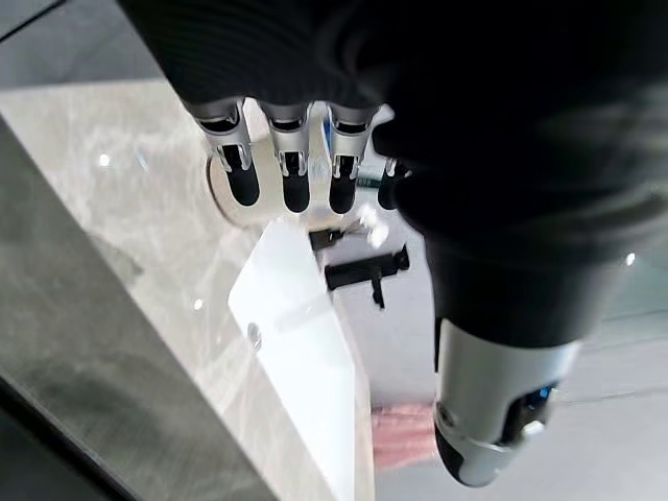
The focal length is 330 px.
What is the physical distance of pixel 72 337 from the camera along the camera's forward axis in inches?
9.61

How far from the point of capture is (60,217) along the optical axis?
18.4 centimetres

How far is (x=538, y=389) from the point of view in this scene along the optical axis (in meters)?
0.089

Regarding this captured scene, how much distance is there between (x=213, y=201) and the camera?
0.933 ft

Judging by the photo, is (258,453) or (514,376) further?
(258,453)

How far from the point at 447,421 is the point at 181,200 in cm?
22.8

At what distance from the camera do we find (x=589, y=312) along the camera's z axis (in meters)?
0.069

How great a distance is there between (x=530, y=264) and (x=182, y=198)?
24.5 centimetres

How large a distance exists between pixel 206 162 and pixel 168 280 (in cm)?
11.6

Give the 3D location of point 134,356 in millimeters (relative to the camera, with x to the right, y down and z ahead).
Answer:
(-158, 68, 251)

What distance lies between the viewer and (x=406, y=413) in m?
0.922

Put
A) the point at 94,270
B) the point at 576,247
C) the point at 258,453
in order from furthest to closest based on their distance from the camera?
the point at 258,453
the point at 94,270
the point at 576,247

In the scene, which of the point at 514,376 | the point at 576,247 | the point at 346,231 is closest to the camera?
the point at 576,247

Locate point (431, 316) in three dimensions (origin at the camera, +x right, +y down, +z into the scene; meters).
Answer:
(0.233, 0.124, 0.831)

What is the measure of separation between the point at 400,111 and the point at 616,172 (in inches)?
1.50

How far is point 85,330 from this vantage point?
23.8cm

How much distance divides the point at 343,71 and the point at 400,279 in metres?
0.726

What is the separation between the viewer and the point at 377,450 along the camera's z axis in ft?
3.083

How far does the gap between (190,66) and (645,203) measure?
0.098 m

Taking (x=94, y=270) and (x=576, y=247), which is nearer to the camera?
(x=576, y=247)

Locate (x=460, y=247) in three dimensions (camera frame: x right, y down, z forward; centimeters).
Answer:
(2.5, -0.4, 6.7)

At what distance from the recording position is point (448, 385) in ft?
0.342

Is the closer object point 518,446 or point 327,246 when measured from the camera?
point 518,446
